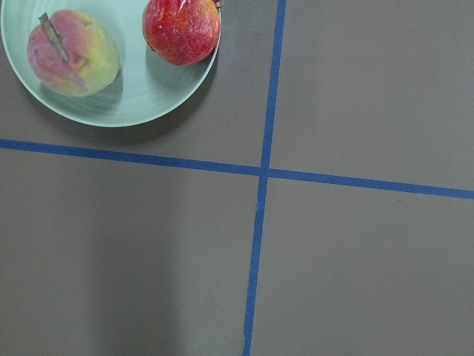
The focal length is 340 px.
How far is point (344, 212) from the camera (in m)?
0.41
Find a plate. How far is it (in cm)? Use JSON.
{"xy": [150, 87], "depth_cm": 38.7}
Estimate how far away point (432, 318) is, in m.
0.42
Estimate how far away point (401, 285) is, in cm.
41.4
